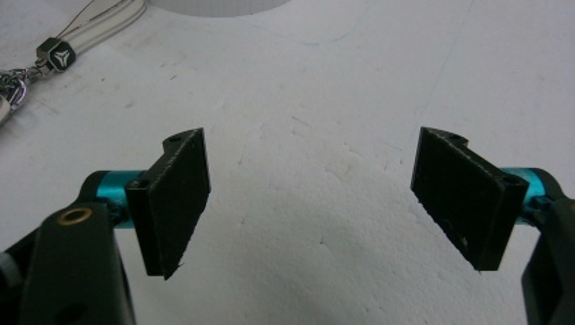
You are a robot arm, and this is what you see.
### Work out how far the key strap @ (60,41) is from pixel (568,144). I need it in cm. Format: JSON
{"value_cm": 30.6}

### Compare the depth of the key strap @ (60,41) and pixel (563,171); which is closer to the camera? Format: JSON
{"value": "pixel (563,171)"}

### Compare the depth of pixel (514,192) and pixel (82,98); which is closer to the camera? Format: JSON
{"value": "pixel (514,192)"}

